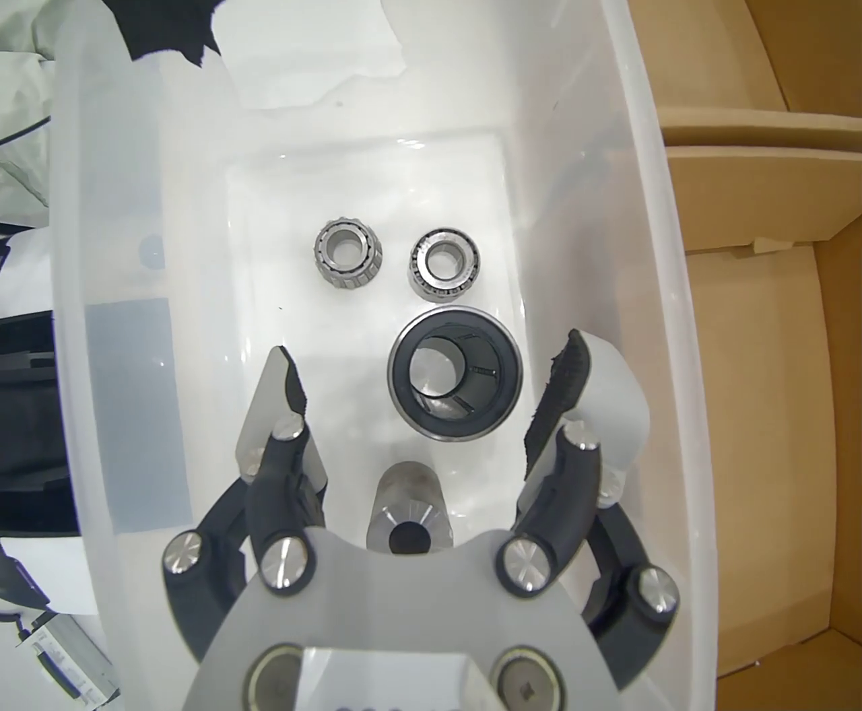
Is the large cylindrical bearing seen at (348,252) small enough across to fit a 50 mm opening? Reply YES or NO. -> YES.
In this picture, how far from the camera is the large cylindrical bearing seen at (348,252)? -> Approximately 18.3 cm.
